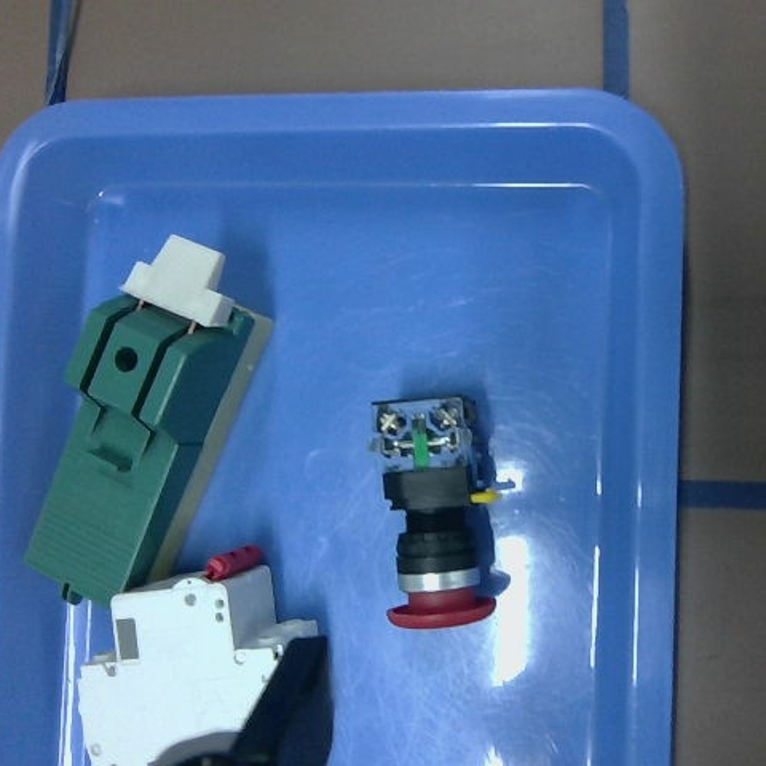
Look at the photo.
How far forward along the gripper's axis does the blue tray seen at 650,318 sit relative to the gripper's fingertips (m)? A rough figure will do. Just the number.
0.10
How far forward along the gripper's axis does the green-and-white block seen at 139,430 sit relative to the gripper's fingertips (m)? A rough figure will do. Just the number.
0.11
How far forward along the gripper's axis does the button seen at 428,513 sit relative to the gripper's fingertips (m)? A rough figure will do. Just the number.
0.10
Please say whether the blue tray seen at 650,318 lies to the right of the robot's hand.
yep
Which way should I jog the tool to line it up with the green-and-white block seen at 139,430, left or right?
left
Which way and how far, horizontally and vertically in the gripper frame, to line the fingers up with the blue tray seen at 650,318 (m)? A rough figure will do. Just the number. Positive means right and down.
[0.04, -0.07]
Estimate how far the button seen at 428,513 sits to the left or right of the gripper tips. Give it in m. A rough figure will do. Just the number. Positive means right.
-0.04
